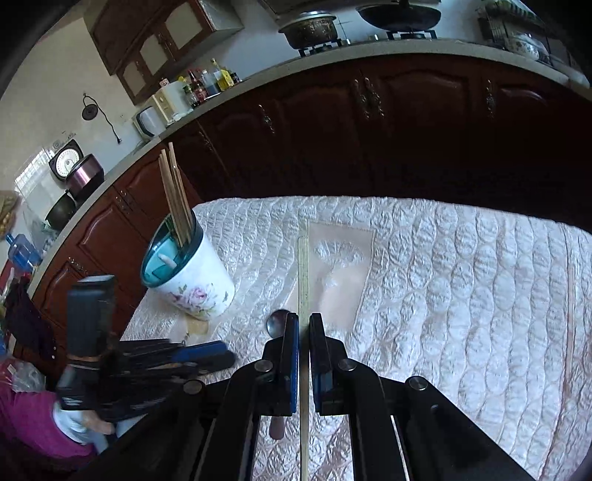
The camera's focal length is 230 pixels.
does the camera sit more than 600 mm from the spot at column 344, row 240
Nope.
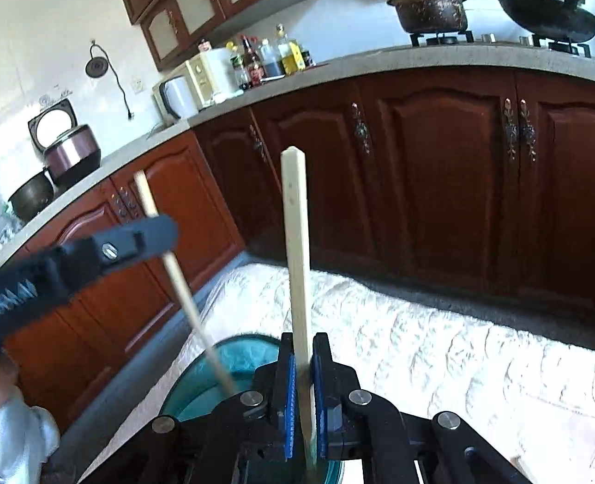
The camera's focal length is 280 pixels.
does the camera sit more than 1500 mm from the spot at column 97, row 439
Nope.
